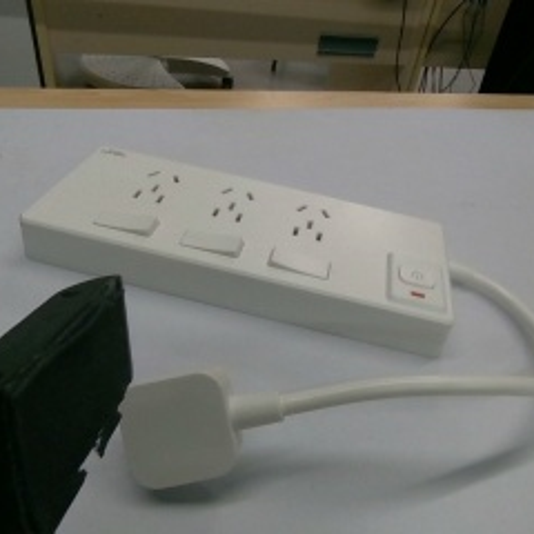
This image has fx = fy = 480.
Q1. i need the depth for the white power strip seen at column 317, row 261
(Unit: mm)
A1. 240mm

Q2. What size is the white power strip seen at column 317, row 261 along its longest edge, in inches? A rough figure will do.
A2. 8in

